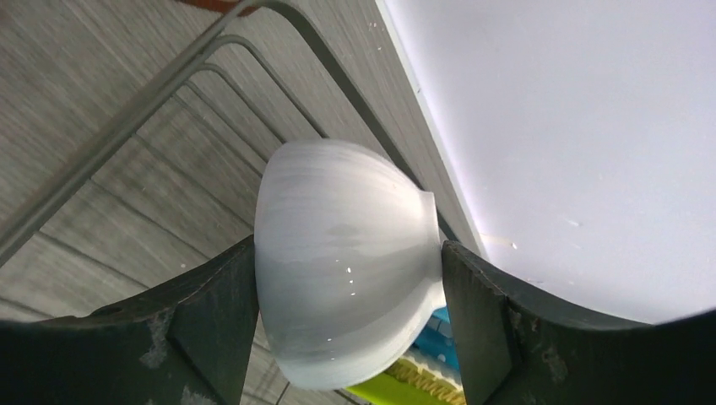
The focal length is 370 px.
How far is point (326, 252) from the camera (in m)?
0.126
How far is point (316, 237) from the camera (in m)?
0.127
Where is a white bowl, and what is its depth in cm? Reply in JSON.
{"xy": [349, 265], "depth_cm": 12.8}
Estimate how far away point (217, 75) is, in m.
0.232
